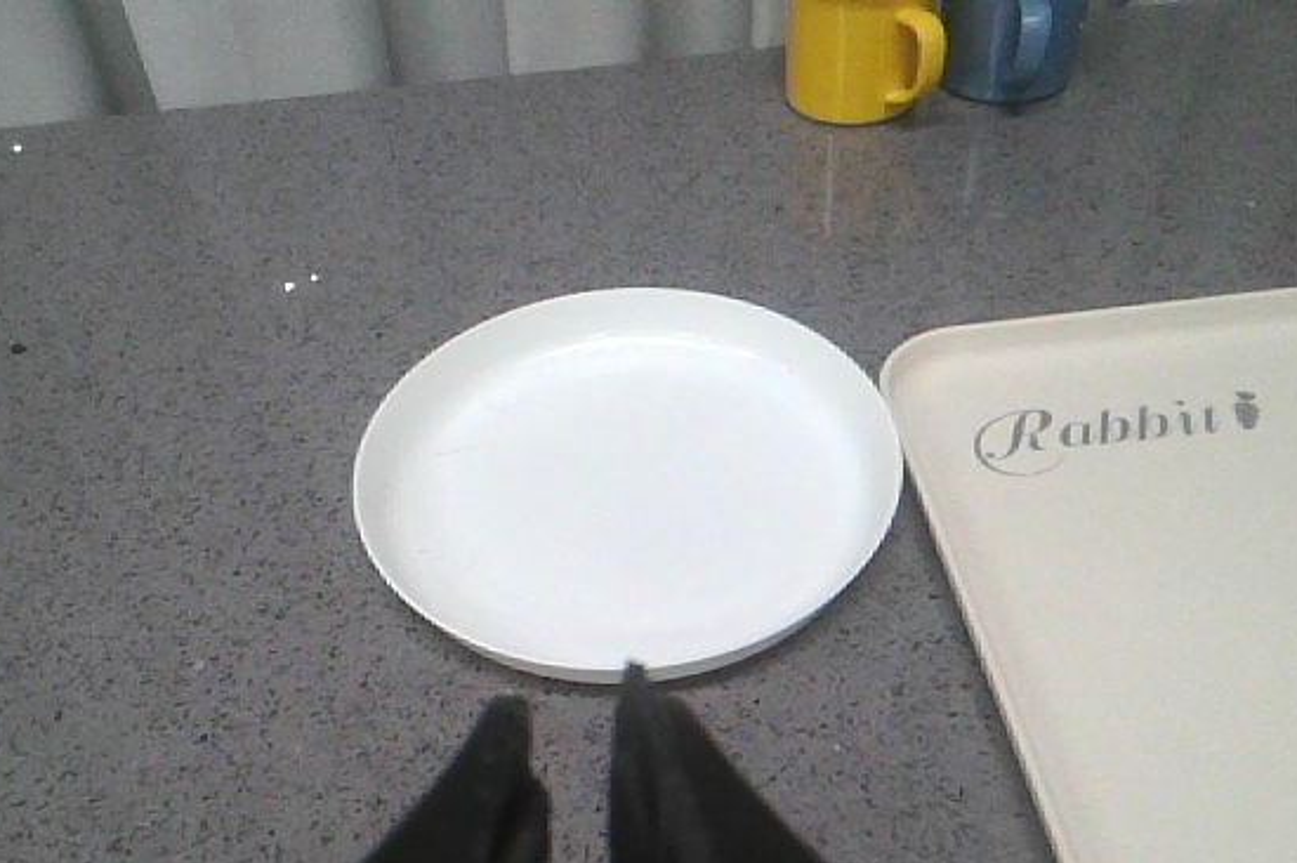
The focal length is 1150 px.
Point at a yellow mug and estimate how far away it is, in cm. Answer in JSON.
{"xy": [861, 57], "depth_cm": 54.6}
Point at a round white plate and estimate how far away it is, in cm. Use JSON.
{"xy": [616, 477], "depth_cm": 41.3}
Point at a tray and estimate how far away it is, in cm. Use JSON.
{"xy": [1128, 470], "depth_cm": 38.6}
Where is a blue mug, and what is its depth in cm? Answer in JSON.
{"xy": [1012, 48], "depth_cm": 54.7}
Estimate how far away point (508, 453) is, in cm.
42.5
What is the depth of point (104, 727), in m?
0.354
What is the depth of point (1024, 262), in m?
0.481
